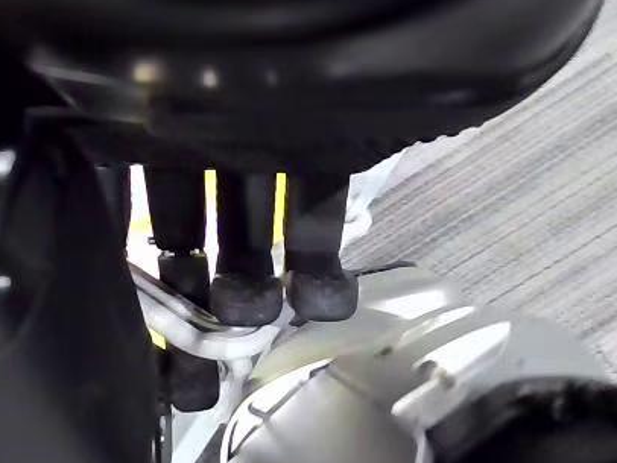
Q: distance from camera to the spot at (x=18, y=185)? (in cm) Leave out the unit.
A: 4.8
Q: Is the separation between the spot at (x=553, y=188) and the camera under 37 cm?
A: No
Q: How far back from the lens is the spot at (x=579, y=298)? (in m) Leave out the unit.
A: 0.673
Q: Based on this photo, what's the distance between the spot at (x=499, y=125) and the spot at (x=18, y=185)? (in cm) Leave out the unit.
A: 73.0
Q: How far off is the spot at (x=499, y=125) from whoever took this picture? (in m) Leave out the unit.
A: 0.695
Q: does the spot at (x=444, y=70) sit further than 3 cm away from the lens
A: Yes
